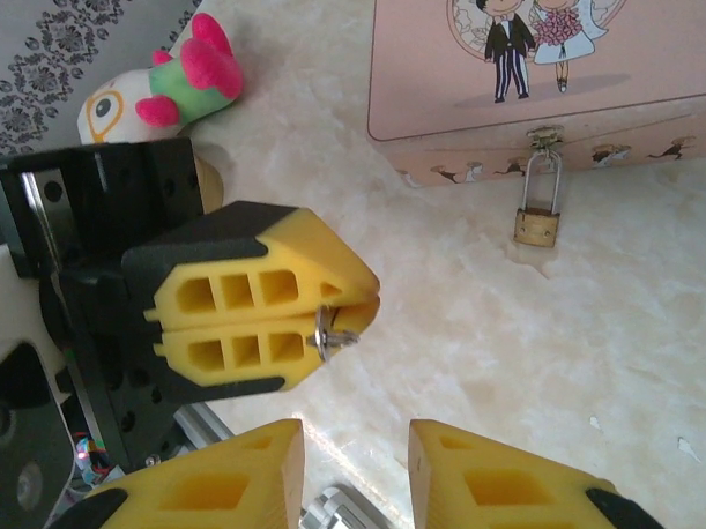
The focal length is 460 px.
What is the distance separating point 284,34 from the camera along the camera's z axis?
0.511 m

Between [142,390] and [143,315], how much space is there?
3.6cm

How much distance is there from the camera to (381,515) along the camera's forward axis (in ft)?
1.134

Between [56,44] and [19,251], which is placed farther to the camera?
[56,44]

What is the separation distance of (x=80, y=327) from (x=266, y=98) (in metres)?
0.417

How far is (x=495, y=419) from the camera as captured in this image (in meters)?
0.332

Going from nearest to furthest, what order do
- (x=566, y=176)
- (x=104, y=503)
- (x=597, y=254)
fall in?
1. (x=104, y=503)
2. (x=597, y=254)
3. (x=566, y=176)

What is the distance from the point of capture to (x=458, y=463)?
0.071 metres

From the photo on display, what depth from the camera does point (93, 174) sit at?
139mm

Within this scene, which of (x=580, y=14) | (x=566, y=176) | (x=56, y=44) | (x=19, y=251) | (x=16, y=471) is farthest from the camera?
(x=56, y=44)

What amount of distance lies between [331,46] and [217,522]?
49.8cm

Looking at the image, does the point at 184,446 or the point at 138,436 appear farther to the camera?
the point at 184,446

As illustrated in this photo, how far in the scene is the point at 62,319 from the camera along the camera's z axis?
0.138m

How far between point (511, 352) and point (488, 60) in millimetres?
209

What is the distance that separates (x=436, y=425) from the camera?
0.086 meters

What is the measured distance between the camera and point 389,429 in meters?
0.360

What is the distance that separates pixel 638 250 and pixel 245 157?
375mm

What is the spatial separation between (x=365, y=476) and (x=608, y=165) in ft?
0.998

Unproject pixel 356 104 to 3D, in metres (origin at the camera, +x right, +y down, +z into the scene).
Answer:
(0.004, -0.158, 0.449)

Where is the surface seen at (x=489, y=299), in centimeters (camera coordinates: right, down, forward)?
(10.7, 2.8, 35.5)

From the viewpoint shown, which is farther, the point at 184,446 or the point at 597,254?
the point at 184,446

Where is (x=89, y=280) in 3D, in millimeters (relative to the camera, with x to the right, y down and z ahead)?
(-73, 4, 125)

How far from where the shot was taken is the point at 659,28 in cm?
27.0
